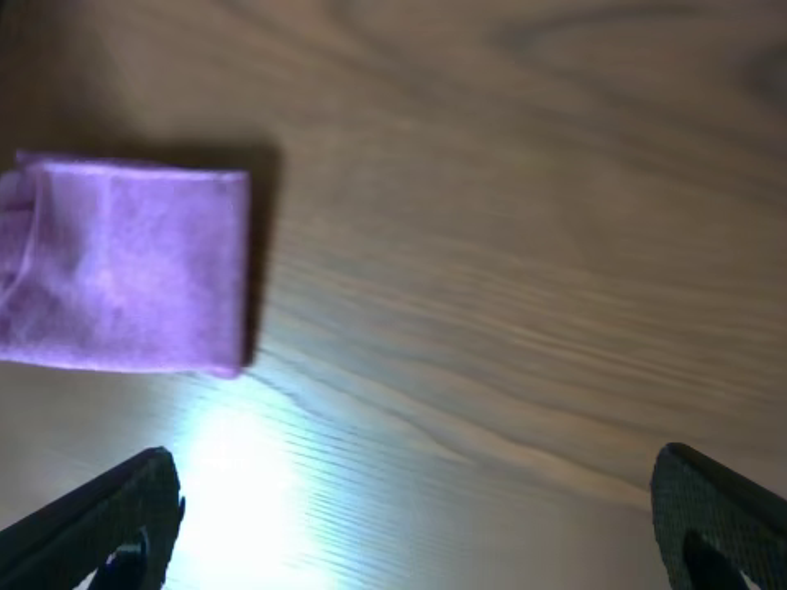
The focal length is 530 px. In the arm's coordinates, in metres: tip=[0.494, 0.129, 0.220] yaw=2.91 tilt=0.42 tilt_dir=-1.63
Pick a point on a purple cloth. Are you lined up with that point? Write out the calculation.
Purple cloth: at (109, 251)
Going straight down, the gripper lands at: (436, 345)
Gap right in the image ≈ -0.180 m
Gap up in the image ≈ 0.054 m
Image right, in the arm's axes = (cos(yaw), sin(yaw)) = (cos(2.91), sin(2.91)) = (-0.973, 0.230)
Image up, in the arm's axes = (-sin(yaw), cos(yaw)) = (-0.230, -0.973)
Move = gap right · image right + gap up · image up = -0.180 · (-0.973, 0.230) + 0.054 · (-0.230, -0.973) = (0.163, -0.094) m
New position = tip + move = (0.494, 0.129) + (0.163, -0.094) = (0.657, 0.035) m
Length of the move = √(0.163² + (-0.094)²) = 0.188 m
Lined up (within 0.02 m)? 0.188 ≥ 0.02, so no
